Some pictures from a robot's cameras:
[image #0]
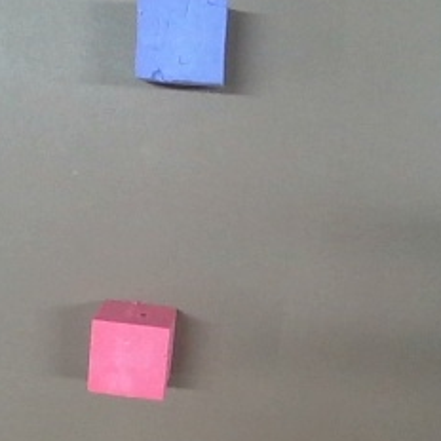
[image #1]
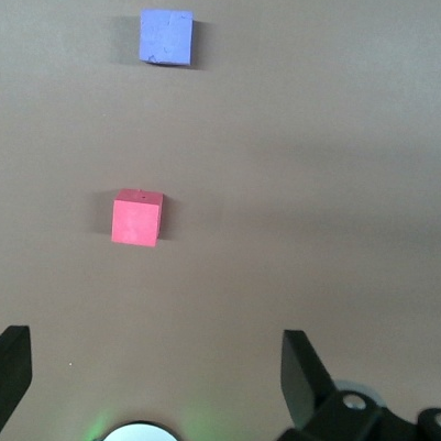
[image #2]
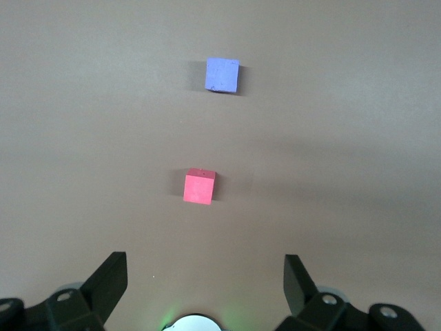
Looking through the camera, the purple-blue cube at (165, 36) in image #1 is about 51 cm away.
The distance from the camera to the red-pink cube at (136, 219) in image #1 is 56 cm.
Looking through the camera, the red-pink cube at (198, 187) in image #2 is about 57 cm away.
